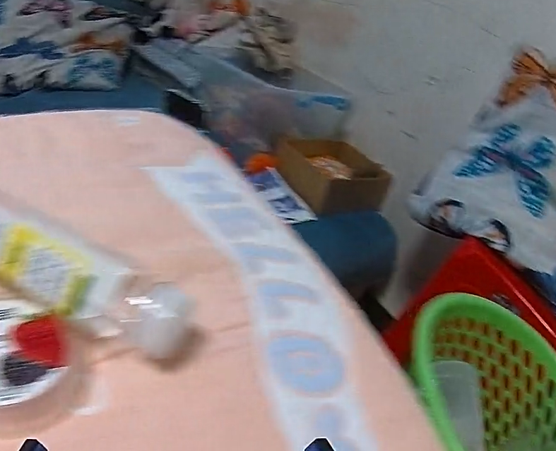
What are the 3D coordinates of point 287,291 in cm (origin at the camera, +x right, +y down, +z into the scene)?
(0.7, 5.0, 33.2)

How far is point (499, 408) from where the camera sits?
1.494 ft

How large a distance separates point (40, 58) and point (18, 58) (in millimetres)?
85

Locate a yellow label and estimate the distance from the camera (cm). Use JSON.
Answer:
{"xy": [61, 271], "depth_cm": 21.1}

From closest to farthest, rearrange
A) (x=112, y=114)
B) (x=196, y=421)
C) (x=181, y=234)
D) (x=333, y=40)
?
(x=196, y=421) < (x=181, y=234) < (x=112, y=114) < (x=333, y=40)

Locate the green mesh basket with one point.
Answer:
(521, 412)

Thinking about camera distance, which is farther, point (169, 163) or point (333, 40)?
point (333, 40)

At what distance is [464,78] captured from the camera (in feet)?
3.224

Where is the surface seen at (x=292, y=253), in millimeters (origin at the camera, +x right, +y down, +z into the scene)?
(12, 24, 379)

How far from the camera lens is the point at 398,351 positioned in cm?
80.3

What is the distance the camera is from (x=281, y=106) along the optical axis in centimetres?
113.2

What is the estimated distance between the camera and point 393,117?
117.3 centimetres

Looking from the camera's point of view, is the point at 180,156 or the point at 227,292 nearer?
the point at 227,292

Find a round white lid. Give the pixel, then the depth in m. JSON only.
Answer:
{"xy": [1, 356], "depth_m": 0.184}

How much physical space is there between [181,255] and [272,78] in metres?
1.219

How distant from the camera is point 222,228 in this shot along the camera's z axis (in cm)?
37.5

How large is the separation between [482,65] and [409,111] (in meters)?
0.261

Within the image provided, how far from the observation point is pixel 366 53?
1201 mm

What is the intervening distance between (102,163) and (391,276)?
963 millimetres

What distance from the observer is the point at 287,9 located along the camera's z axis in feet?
4.594
